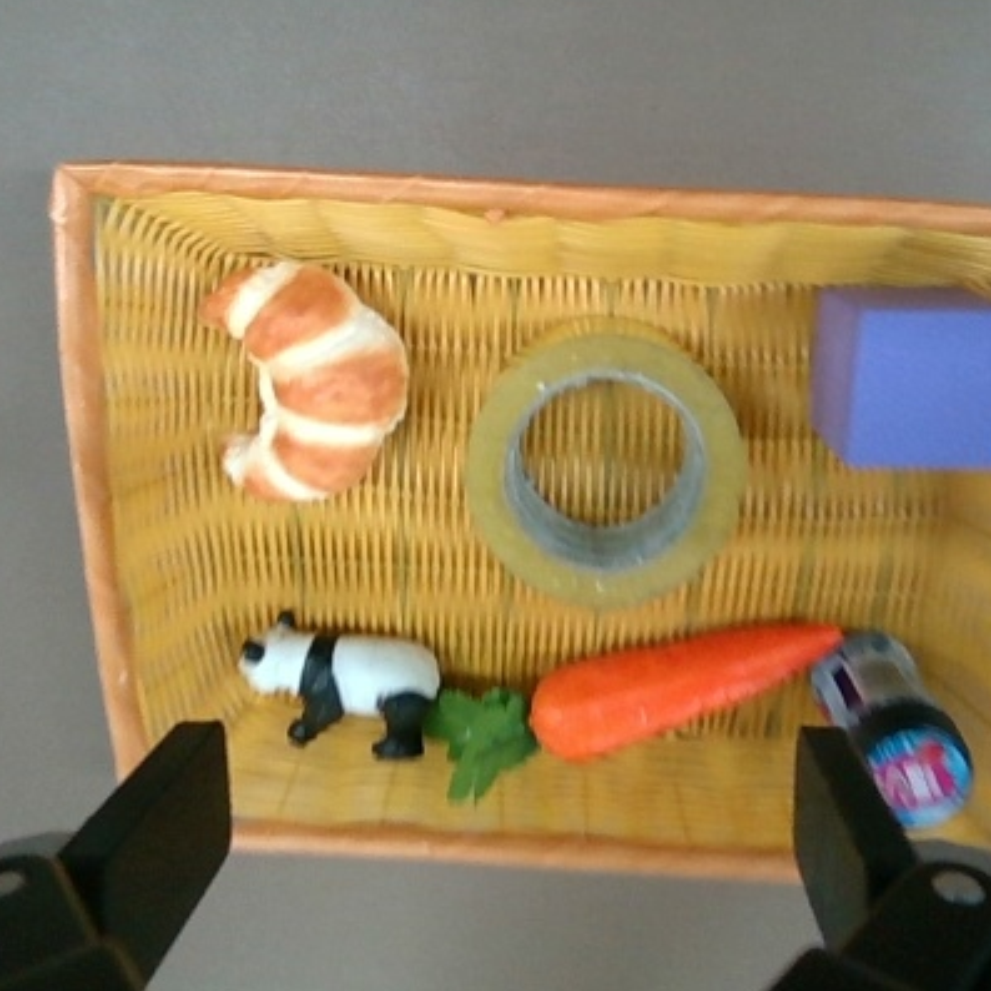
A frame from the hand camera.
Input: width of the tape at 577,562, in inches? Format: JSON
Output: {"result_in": 4.4}
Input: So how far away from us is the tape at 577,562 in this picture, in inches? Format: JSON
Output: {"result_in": 15.6}
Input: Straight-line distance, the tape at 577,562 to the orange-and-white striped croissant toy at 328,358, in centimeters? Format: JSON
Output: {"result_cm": 12.9}
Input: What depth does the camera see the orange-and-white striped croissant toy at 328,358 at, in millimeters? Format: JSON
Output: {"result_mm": 375}
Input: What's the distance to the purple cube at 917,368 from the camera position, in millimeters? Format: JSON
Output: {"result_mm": 357}
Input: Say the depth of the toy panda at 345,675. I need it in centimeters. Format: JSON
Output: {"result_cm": 42.5}
